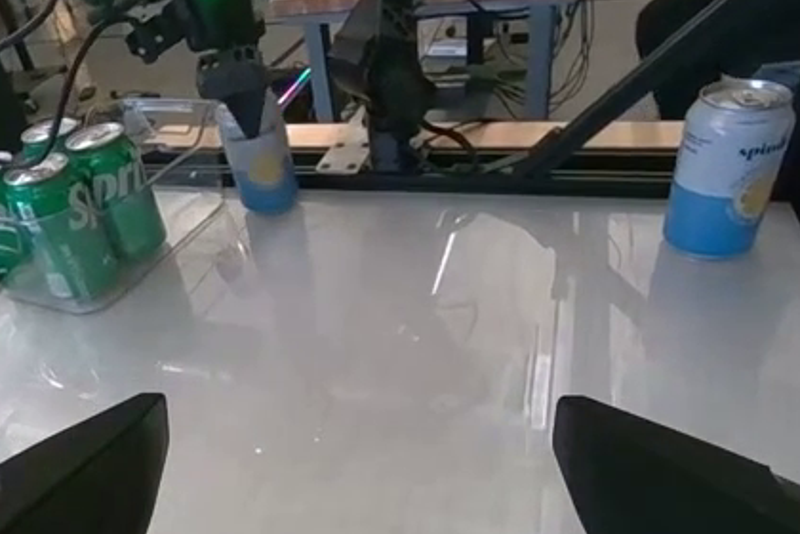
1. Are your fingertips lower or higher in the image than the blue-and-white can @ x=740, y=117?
lower
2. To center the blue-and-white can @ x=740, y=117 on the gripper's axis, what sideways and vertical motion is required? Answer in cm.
right 28.2, then up 4.1
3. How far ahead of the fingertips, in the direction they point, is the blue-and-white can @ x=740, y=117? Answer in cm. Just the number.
34.7
